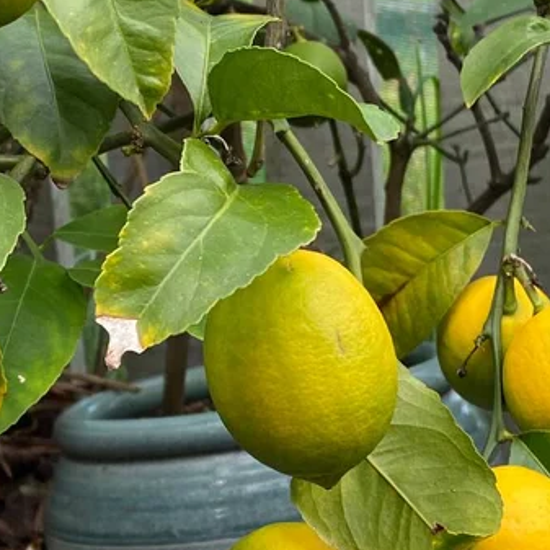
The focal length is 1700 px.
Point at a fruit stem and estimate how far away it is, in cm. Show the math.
Position in the image: (513, 243)
Opposite edges: (487, 456), (539, 48)
Size in the image = √((539 - 487)² + (456 - 48)²) = 411 px
True size ≈ 18.1 cm
Depth = focal length · true size / size in the image = 1700 · 18.1 / 411 = 74.9 cm
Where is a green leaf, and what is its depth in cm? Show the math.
Position in the image: (193, 248)
Opposite edges: (100, 323), (286, 185)
Size in the image = √((286 - 100)² + (323 - 185)²) = 232 px
True size ≈ 7.8 cm
Depth = focal length · true size / size in the image = 1700 · 7.8 / 232 = 57.2 cm
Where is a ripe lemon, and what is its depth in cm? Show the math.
Position in the image: (302, 368)
Opposite edges: (279, 258), (325, 475)
Size in the image = √((325 - 279)² + (475 - 258)²) = 222 px
True size ≈ 7.8 cm
Depth = focal length · true size / size in the image = 1700 · 7.8 / 222 = 59.7 cm
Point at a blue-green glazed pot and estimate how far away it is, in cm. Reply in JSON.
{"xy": [162, 501], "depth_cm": 138.9}
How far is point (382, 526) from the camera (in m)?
0.663
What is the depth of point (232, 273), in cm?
55.8
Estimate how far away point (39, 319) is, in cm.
77.4
